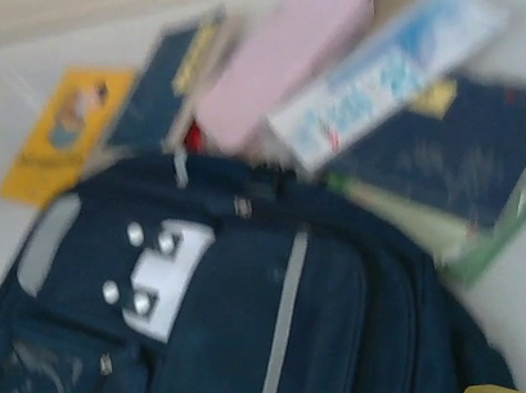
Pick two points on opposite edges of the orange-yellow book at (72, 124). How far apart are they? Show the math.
Physical span ~ 21.1 cm
Edge pixels: (27, 203), (105, 68)
Apparent span = sqrt((105 - 27)**2 + (203 - 68)**2) = 156 px
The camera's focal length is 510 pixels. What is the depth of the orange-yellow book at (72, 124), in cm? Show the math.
Distance from the camera = focal length * physical span / apparent span = 510 * 21.1 / 156 = 69.0 cm
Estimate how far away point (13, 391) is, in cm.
44.4
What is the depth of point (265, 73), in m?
0.508
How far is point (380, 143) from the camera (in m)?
0.438
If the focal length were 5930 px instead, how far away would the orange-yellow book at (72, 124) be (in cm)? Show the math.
Distance from the camera = focal length * physical span / apparent span = 5930 * 21.1 / 156 = 802.1 cm
